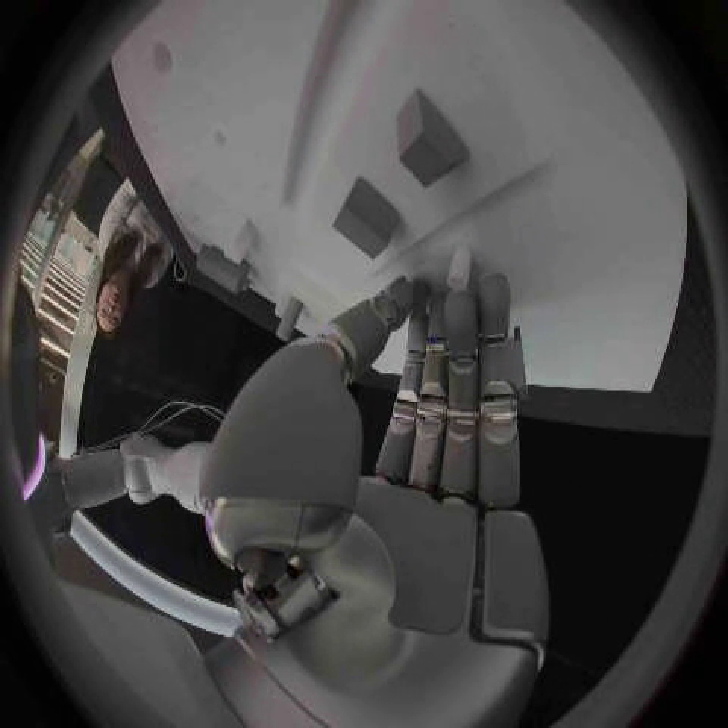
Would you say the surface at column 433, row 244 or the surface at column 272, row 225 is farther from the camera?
the surface at column 272, row 225

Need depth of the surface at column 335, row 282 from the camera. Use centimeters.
about 16.4 centimetres

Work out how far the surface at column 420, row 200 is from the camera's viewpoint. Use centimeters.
about 6.8 centimetres

